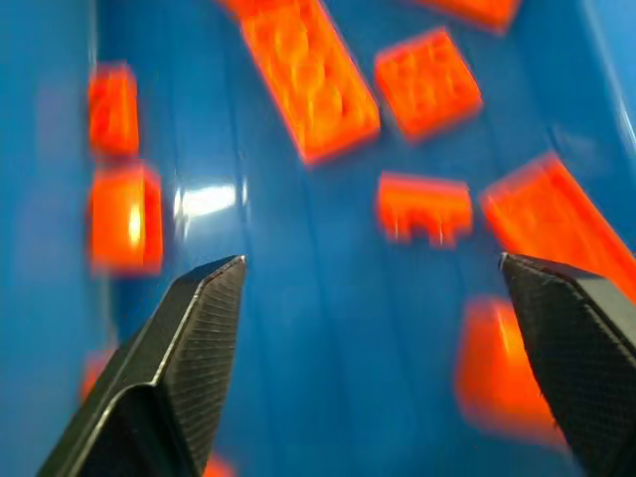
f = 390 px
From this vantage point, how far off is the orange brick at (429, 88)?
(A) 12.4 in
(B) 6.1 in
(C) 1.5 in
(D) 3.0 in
(B) 6.1 in
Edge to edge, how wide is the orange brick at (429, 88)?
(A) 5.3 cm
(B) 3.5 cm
(B) 3.5 cm
